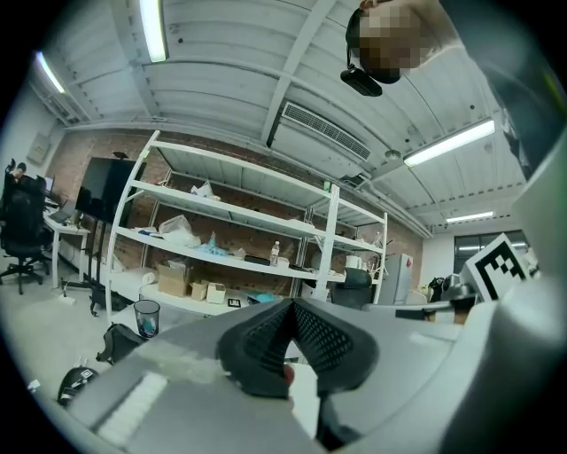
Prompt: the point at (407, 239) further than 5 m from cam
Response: nope

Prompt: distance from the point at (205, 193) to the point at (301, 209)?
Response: 1.19 m

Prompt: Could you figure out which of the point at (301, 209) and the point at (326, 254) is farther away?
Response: the point at (301, 209)

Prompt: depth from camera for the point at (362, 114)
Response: 1.11 m

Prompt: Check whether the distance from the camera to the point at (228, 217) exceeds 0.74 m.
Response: yep

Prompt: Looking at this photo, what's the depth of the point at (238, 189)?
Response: 1.54 m

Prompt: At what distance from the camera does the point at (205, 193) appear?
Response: 1.10 m

